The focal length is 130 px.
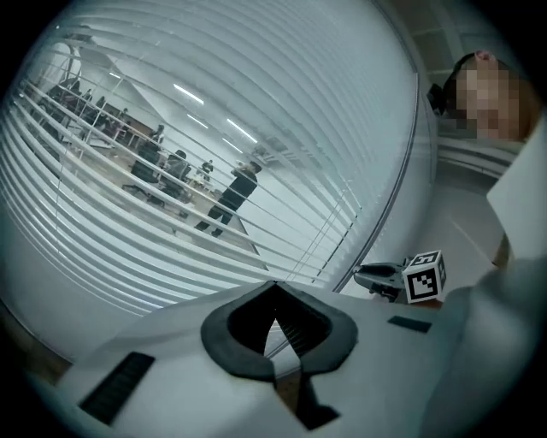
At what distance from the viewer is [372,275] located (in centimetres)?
23.6
